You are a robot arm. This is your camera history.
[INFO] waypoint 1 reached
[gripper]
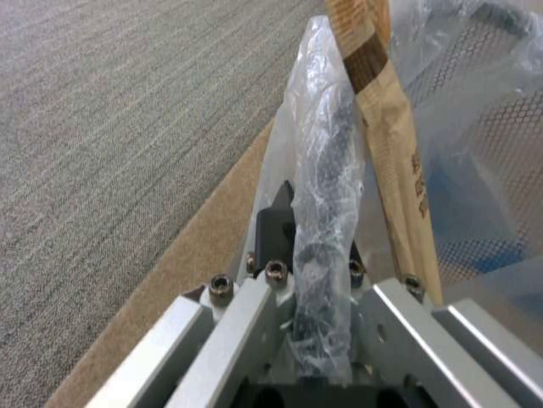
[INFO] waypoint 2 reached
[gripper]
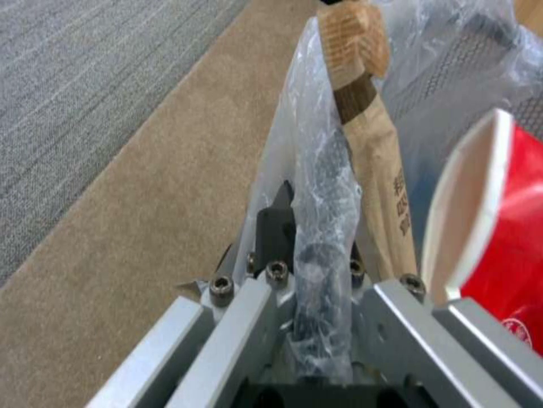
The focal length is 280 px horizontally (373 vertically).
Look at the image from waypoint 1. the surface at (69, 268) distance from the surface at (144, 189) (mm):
148
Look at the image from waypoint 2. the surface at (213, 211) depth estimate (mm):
501
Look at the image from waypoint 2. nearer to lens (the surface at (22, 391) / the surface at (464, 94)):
surface at (464, 94)
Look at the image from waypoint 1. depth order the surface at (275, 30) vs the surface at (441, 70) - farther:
surface at (275, 30)
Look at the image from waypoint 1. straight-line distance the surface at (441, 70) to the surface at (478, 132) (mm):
39
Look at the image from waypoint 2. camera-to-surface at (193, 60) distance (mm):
673
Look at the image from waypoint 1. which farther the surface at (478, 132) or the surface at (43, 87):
surface at (43, 87)
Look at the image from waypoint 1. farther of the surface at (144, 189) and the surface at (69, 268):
surface at (144, 189)
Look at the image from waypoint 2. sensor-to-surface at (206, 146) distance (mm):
562
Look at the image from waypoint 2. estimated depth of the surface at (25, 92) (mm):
525
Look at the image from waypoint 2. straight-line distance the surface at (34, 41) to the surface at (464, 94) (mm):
784
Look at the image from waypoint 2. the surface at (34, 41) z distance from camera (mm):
586
